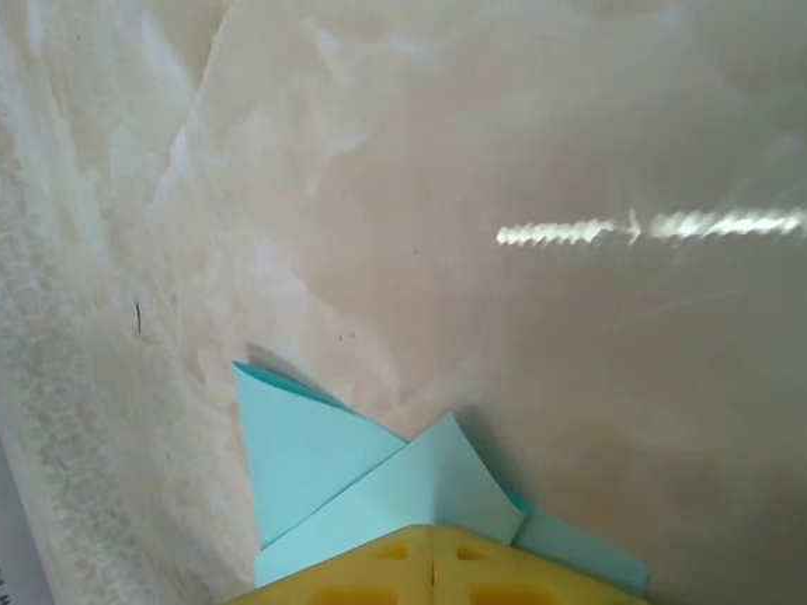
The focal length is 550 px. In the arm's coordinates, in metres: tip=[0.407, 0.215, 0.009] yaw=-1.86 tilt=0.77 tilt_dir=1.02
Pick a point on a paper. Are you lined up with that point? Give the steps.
Paper: at (343, 455)
Going straight down, the gripper lands at: (444, 545)
Offset right in the image ≈ -0.024 m
Offset up in the image ≈ 0.008 m
Image right, in the arm's axes = (cos(yaw), sin(yaw)) = (cos(-1.86), sin(-1.86)) = (-0.285, -0.958)
Image up, in the arm's axes = (-sin(yaw), cos(yaw)) = (0.958, -0.285)
Move = offset right × image right + offset up × image up = -0.024 × (-0.285, -0.958) + 0.008 × (0.958, -0.285) = (0.015, 0.021) m
New position = tip + move = (0.407, 0.215) + (0.015, 0.021) = (0.422, 0.236) m
Distance to move = √(0.015² + 0.021²) = 0.026 m
Lined up (within 0.02 m)? 0.026 ≥ 0.02, so no
